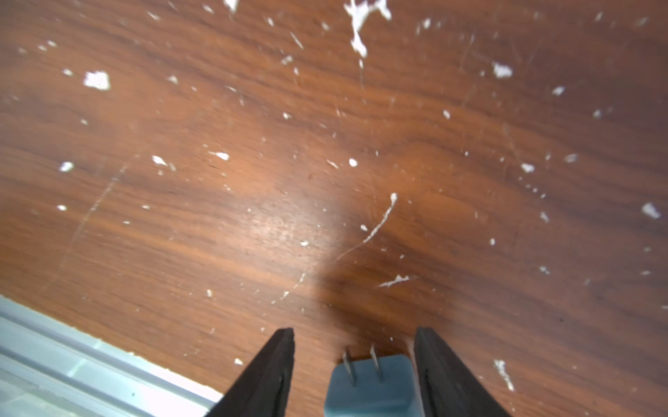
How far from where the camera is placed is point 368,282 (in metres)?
0.116

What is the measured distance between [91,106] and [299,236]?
0.414 ft

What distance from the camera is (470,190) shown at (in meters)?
0.103

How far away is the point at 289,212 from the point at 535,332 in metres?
0.127

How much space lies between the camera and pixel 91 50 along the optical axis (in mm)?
117

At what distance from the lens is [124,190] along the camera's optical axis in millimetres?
127

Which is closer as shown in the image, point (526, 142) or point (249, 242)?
point (526, 142)

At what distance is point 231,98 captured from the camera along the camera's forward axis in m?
0.111

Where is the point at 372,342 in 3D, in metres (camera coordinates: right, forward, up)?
(0.016, 0.120, -0.064)

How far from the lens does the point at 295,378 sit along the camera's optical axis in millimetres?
130

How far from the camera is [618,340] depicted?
0.343ft

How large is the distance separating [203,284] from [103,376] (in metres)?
0.104

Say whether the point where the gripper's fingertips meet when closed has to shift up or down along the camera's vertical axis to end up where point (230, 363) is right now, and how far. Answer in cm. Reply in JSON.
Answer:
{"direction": "down", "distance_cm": 3.2}

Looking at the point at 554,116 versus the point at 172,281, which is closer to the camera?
the point at 554,116

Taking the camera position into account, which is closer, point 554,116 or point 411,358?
point 554,116

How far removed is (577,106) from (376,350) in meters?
0.133

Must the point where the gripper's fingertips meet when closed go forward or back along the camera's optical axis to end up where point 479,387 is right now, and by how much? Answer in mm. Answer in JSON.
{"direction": "back", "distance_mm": 31}

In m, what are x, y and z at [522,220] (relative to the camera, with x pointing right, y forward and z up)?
(0.079, 0.102, -0.005)

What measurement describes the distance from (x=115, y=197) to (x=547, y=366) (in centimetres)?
23.4

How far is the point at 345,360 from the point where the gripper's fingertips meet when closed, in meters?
0.034

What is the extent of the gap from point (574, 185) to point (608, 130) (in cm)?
2.2

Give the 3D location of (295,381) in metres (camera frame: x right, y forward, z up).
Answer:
(-0.026, 0.130, -0.090)

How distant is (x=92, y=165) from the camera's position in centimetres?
12.7

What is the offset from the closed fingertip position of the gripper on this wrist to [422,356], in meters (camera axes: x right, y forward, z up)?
(0.027, -0.004, -0.002)

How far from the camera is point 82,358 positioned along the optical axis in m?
0.152
